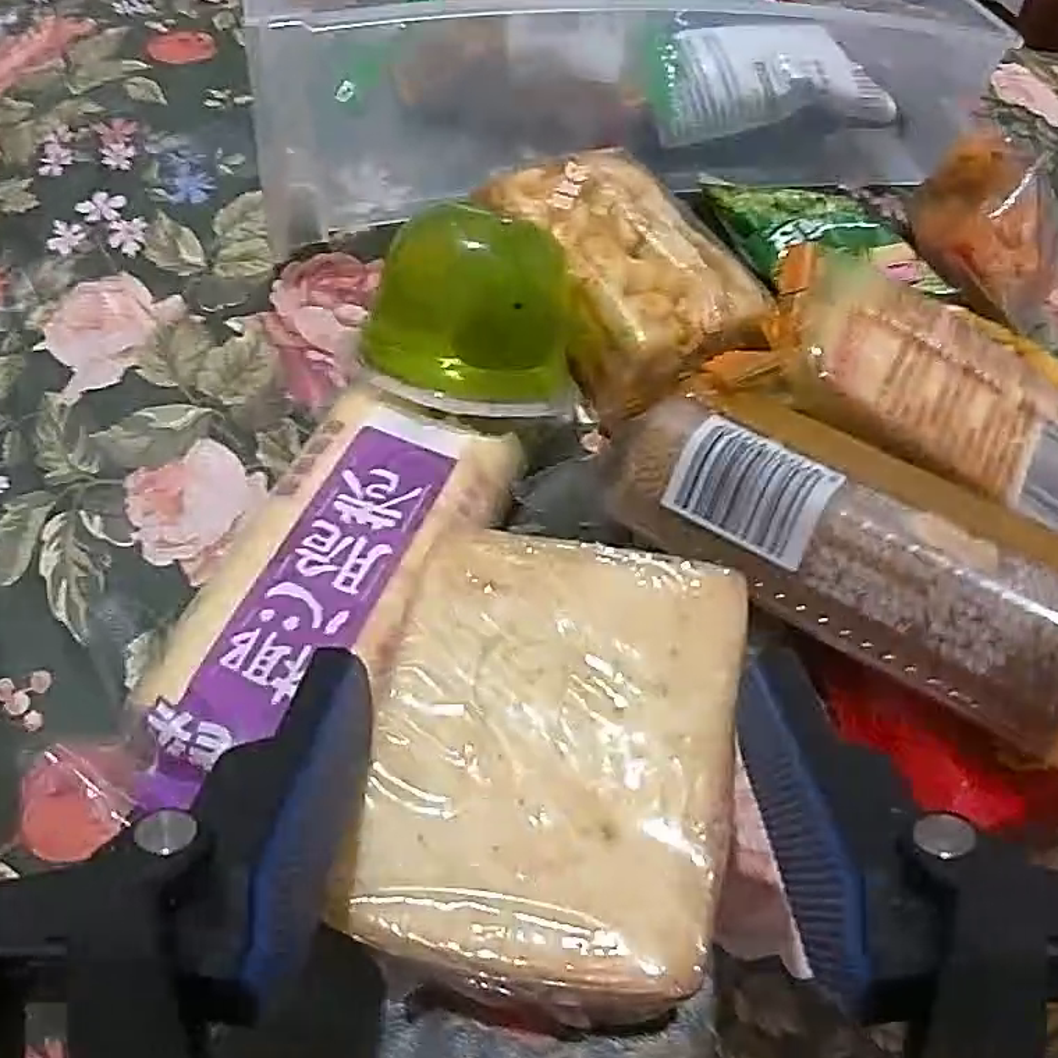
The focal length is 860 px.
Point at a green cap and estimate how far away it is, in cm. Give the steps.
Position in the image: (475, 312)
Opposite edges: (463, 416), (489, 209)
Apparent size = √((489 − 463)² + (416 − 209)²) = 209 px
True size ≈ 4.7 cm
Depth = focal length × true size / apparent size = 860 × 4.7 / 209 = 19.3 cm
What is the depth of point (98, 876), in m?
0.066
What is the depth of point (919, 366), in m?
0.170
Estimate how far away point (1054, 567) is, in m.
0.135
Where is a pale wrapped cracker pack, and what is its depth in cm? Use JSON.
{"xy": [558, 778], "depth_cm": 11.6}
